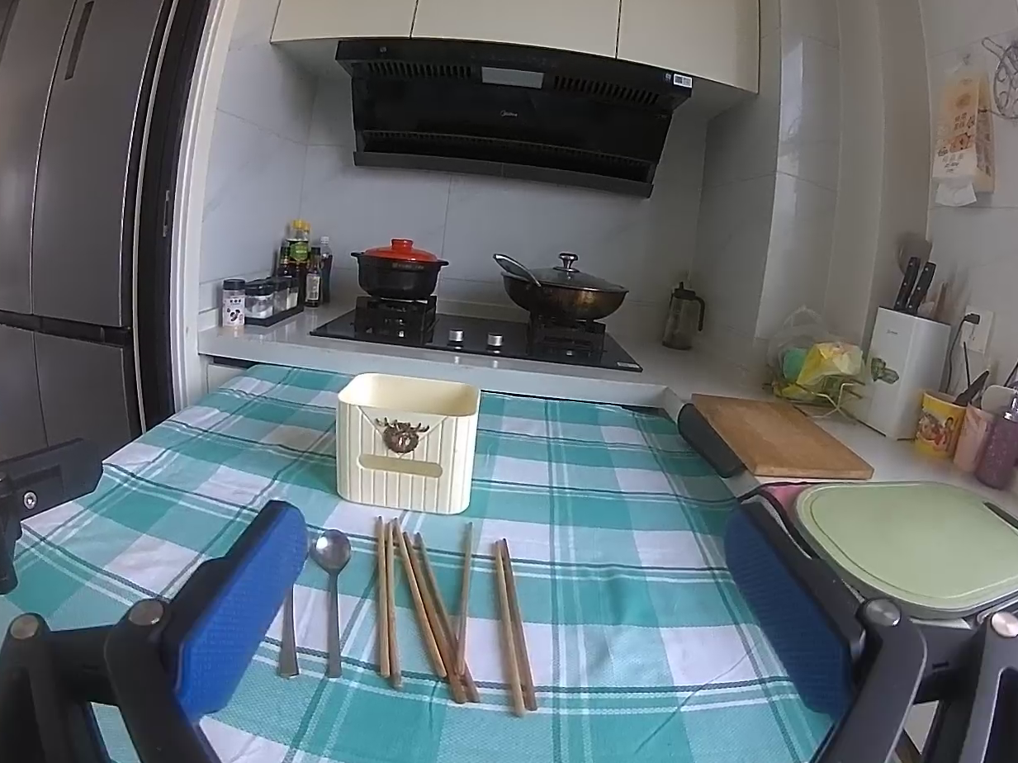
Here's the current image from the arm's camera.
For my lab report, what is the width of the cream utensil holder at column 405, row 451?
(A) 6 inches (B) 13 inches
A
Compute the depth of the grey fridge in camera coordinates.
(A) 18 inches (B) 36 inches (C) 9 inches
B
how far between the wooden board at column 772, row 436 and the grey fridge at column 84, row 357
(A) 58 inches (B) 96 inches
A
